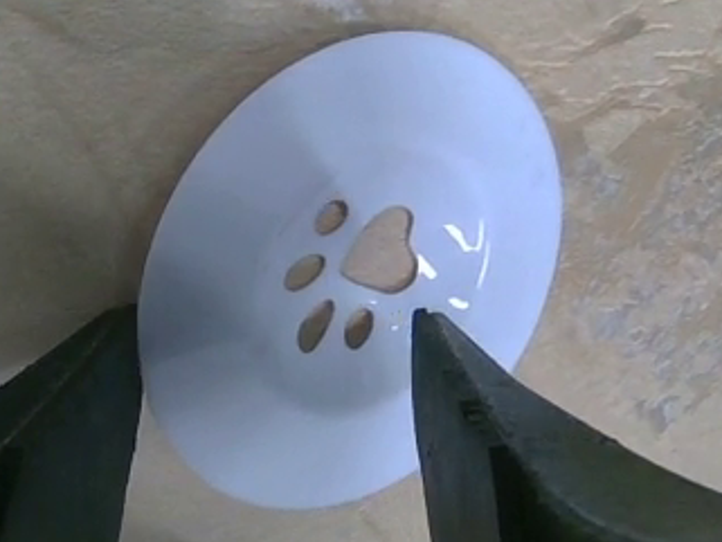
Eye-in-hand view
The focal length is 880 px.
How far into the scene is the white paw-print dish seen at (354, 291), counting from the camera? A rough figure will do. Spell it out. Sixteen centimetres.
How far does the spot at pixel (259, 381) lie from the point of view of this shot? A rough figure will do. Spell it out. Sixteen centimetres.
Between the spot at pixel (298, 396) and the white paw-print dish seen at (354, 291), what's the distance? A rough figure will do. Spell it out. Two centimetres.
